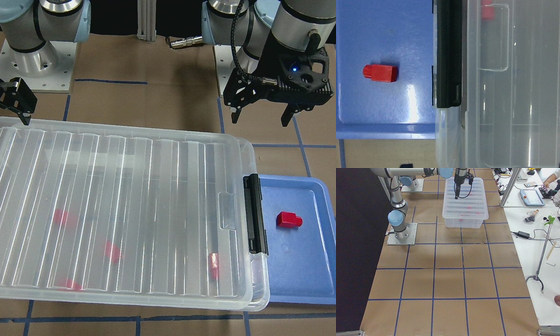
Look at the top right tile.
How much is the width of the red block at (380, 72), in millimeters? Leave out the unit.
33
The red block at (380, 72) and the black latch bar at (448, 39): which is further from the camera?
red block
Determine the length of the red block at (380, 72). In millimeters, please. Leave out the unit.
64
